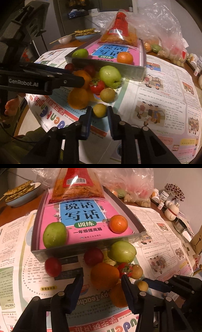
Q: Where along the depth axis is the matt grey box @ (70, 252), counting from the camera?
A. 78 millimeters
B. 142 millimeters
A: B
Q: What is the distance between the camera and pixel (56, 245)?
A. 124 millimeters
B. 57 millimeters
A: A
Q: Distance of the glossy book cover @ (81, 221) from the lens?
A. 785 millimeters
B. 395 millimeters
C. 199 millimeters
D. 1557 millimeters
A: C
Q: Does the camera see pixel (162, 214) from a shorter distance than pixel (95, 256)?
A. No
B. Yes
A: A
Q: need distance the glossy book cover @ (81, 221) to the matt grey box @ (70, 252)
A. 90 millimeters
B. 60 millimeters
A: A
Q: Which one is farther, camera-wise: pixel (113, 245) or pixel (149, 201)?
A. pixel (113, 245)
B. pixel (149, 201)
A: B
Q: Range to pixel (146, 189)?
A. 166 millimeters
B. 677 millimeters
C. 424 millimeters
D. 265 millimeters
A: D
